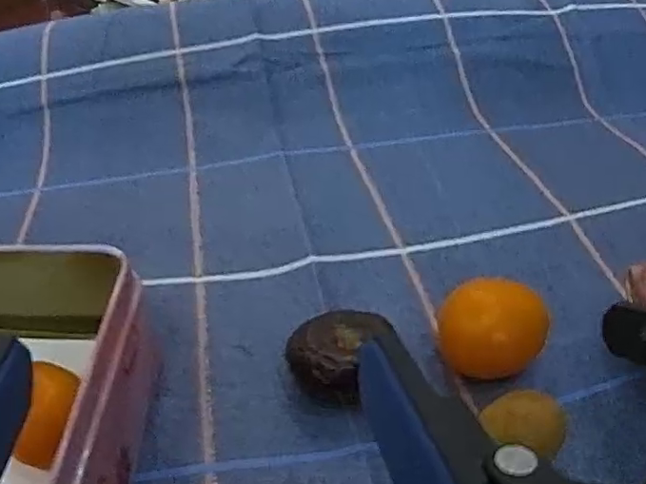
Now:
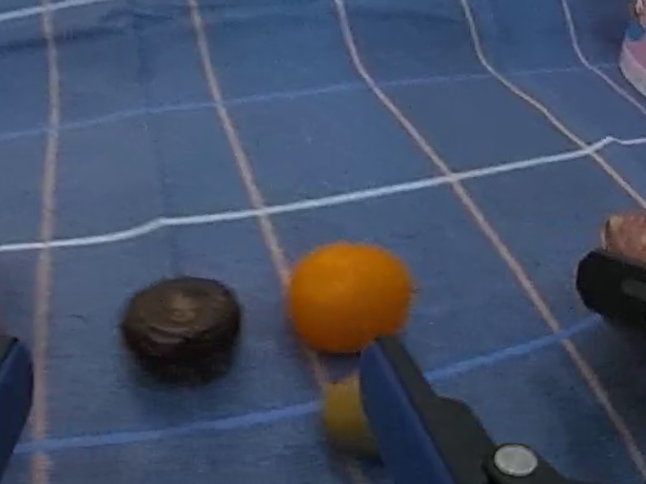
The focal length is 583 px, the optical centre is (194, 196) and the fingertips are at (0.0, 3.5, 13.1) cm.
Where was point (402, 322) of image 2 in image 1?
[540, 352]
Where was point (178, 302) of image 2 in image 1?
[342, 333]
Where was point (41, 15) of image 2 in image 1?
[174, 58]
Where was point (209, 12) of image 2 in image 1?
[334, 59]
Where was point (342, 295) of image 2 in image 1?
[488, 326]
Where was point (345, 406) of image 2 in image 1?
[497, 424]
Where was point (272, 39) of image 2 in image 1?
[394, 86]
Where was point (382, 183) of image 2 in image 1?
[508, 224]
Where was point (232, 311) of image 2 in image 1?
[393, 340]
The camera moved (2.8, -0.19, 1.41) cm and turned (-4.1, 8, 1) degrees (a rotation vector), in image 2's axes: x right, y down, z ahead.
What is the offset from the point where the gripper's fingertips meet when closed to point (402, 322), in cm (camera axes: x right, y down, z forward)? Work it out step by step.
Same point in image 1: (540, 352)
Lens distortion: too large to triangulate
Depth ≈ 17.2 cm
Right of the camera ≈ 6.6 cm
Down from the camera ≈ 4.0 cm
Offset = (right, down, depth) - fingertips = (6.6, 4.0, 17.2) - (0.0, 3.5, 13.1) = (6.6, 0.5, 4.1) cm
Would the fingertips close on that exact spot? no
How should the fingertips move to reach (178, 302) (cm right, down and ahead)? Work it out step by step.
Same point in image 1: (342, 333)
Lens distortion: too large to triangulate
Depth ≈ 17.5 cm
Right of the camera = (x - centre x) · depth / focal length = (178 - 194) · 17.5 / 583 = -0.5 cm
Down from the camera = (y - centre y) · depth / focal length = (302 - 196) · 17.5 / 583 = 3.2 cm
Offset = (right, down, depth) - fingertips = (-0.5, 3.2, 17.5) - (0.0, 3.5, 13.1) = (-0.5, -0.3, 4.4) cm
Would the fingertips close on that exact spot? no
